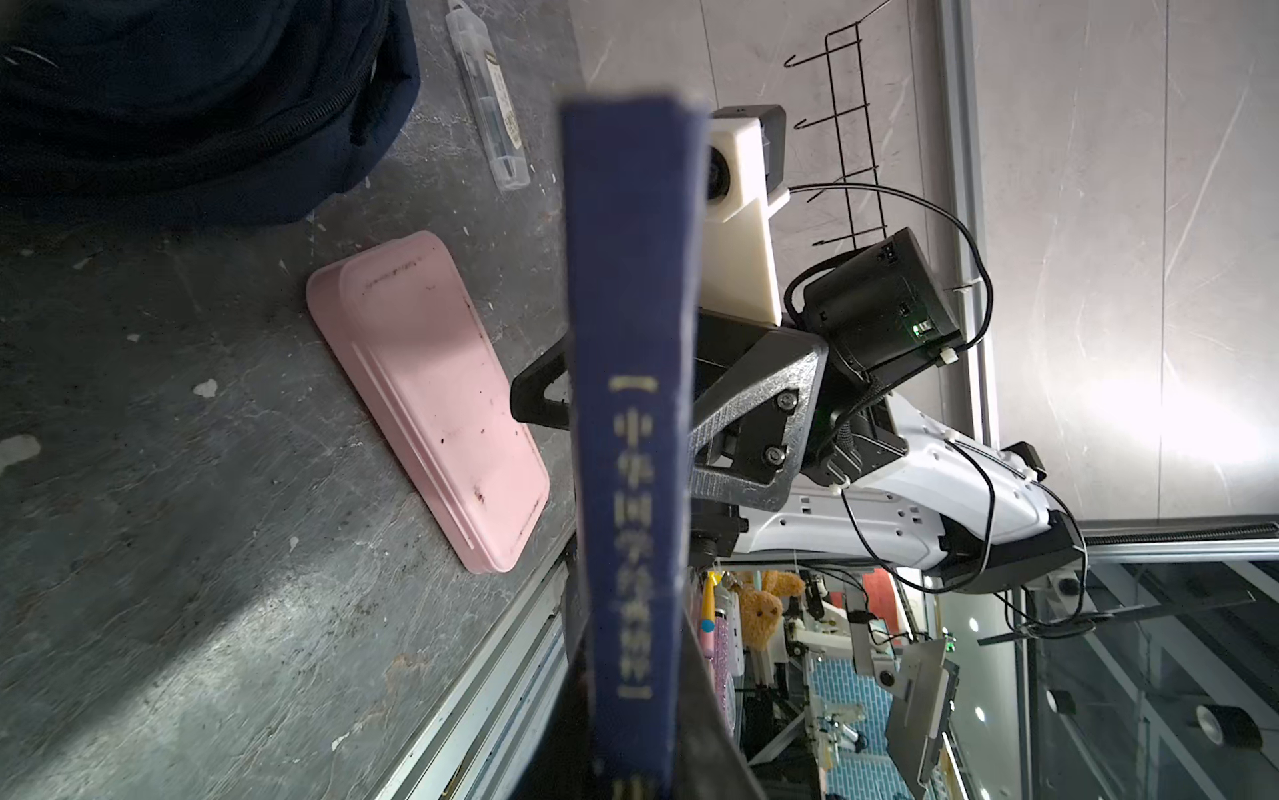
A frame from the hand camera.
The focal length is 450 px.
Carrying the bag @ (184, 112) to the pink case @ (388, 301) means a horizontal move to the right in the frame.
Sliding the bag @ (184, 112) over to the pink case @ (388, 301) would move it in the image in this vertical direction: down.
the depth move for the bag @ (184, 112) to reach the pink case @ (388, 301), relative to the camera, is farther
